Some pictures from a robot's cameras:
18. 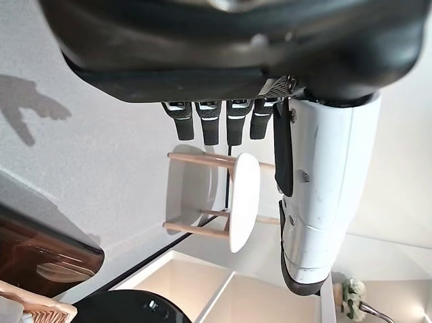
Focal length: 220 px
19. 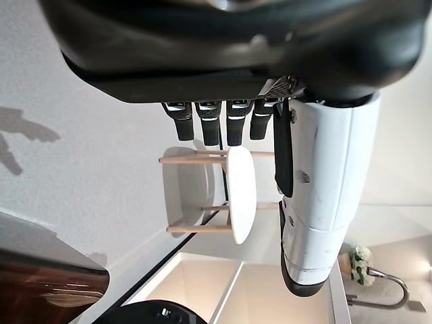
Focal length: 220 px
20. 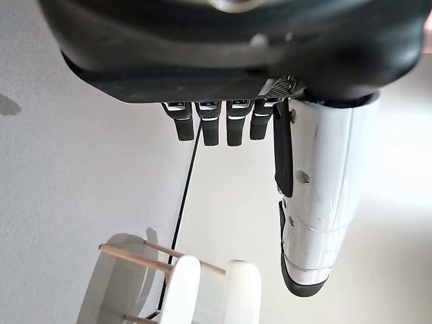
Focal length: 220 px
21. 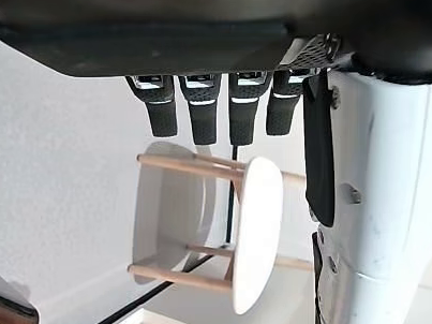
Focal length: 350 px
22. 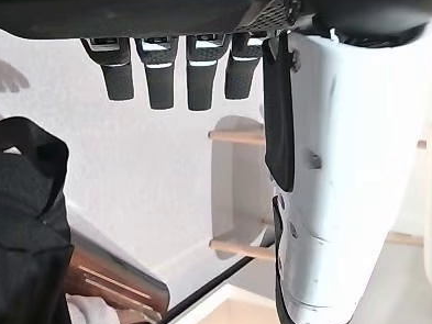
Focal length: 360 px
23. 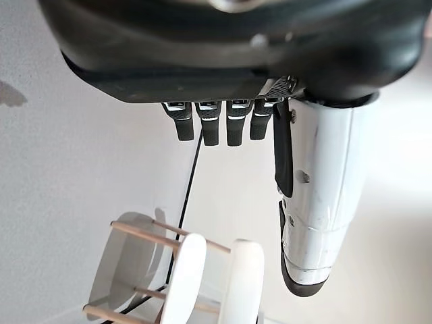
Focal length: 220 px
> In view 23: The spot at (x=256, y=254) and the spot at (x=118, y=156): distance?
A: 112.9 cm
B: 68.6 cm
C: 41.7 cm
B
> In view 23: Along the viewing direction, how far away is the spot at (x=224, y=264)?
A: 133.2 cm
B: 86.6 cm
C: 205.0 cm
A
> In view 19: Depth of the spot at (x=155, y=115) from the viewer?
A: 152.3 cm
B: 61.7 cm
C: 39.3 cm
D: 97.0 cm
D
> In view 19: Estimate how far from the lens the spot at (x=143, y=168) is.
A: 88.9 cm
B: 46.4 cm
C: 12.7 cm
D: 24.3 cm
A
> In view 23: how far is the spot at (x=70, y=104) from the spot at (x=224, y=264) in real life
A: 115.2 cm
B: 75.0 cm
A
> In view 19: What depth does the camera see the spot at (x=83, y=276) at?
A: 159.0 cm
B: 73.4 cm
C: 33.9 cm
C
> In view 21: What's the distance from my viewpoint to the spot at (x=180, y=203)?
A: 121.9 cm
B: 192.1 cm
A
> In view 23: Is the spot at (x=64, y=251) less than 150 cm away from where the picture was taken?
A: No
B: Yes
B
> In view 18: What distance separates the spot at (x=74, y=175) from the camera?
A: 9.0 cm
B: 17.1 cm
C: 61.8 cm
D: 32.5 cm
C
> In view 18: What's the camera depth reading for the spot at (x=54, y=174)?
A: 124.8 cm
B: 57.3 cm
B
